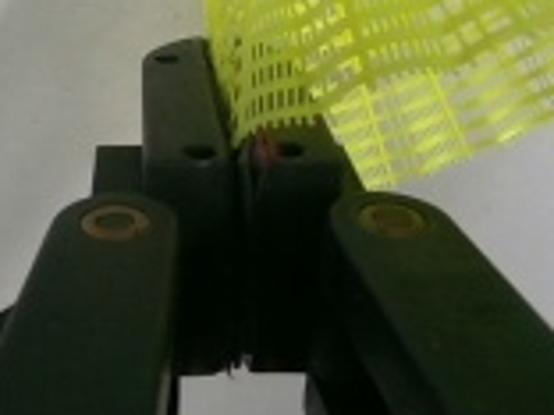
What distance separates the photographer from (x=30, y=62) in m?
0.130

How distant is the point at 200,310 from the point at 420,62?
0.038m

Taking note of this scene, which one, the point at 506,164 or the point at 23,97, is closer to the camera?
the point at 23,97

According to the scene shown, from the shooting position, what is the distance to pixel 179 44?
11.7cm

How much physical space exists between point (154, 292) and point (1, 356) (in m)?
0.015

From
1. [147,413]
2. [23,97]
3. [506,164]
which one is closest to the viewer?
[147,413]

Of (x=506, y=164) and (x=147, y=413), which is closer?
(x=147, y=413)

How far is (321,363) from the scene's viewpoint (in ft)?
0.292

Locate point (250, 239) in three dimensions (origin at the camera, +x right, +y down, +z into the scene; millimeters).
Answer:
(-3, 3, 87)

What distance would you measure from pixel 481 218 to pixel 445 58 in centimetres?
8.2

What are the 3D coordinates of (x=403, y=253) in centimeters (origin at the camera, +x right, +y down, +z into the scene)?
(1.2, 0.4, 7.8)

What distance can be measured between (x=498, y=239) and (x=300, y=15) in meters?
0.094

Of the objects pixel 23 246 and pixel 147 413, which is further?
pixel 23 246

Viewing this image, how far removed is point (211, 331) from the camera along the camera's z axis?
3.59 inches

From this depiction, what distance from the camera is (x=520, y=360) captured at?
64 millimetres

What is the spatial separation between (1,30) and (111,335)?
8.3 centimetres

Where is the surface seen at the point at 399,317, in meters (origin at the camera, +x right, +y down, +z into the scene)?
(0.010, 0.009, 0.068)

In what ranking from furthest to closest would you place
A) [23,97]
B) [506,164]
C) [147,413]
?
[506,164] > [23,97] > [147,413]

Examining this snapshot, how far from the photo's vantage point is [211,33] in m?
0.103

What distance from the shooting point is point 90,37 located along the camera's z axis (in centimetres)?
13.2

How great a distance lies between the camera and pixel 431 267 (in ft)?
0.249

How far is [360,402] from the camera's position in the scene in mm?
82
